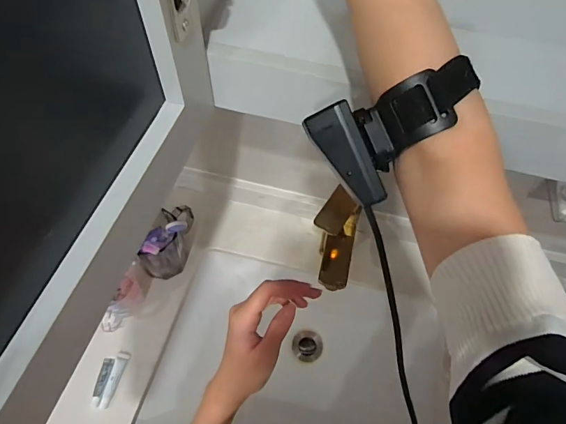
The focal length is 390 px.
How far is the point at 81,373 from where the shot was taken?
1.813 feet

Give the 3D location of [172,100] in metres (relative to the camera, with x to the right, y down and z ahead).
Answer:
(-0.086, -0.088, 0.307)

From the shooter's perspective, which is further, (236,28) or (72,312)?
(236,28)

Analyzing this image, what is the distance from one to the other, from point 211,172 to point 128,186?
41.5 cm

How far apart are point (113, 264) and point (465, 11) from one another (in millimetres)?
377

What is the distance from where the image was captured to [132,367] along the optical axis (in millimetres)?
584

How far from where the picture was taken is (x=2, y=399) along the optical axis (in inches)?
7.90

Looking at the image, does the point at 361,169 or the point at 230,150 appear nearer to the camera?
the point at 361,169

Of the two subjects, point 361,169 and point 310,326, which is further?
point 310,326

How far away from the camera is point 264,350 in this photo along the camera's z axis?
0.33 metres

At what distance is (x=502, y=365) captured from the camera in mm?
170

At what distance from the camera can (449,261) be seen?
204 millimetres

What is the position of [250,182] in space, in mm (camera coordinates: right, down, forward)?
(-56, -52, 685)

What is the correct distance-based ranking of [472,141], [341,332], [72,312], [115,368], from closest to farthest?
[472,141]
[72,312]
[115,368]
[341,332]

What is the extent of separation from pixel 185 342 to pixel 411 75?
583 millimetres

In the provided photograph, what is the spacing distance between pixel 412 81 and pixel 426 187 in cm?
6.1

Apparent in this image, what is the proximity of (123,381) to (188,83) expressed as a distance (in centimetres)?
46.3

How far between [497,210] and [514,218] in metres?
0.01

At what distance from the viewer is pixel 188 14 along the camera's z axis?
27.8cm

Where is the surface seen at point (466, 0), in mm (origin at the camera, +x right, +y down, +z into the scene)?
(170, -197, 354)

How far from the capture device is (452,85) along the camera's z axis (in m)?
0.21

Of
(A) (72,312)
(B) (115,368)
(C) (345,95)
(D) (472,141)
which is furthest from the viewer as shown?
(B) (115,368)

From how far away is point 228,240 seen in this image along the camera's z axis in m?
0.70
